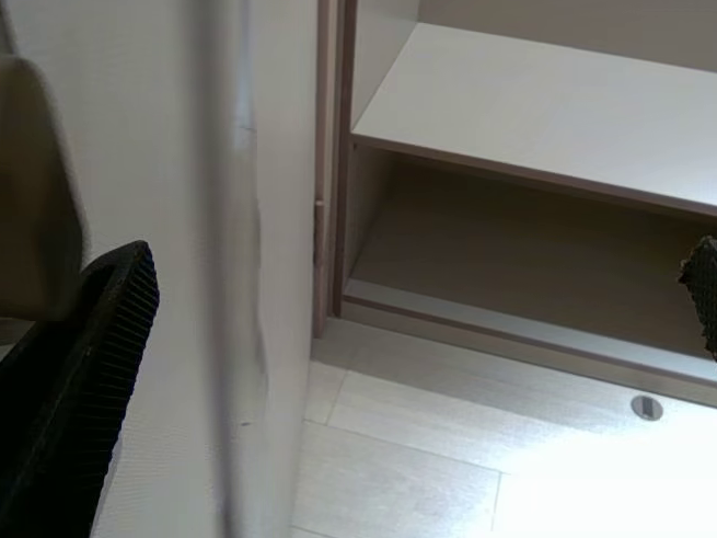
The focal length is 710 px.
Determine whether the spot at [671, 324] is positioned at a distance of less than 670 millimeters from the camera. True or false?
false
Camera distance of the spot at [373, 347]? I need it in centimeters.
The spot at [373, 347] sits 127.5 centimeters from the camera.
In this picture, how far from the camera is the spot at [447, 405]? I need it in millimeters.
Measured from the camera, the spot at [447, 405] is 1195 millimeters away.
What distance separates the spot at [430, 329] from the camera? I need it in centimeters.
The camera sees the spot at [430, 329] at a depth of 131.6 centimeters.
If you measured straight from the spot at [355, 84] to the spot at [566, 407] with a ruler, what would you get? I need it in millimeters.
The Euclidean distance from the spot at [355, 84] to the spot at [566, 407] measures 643 millimeters.
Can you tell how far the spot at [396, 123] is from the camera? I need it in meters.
The spot at [396, 123] lies at roughly 1.168 meters from the camera.
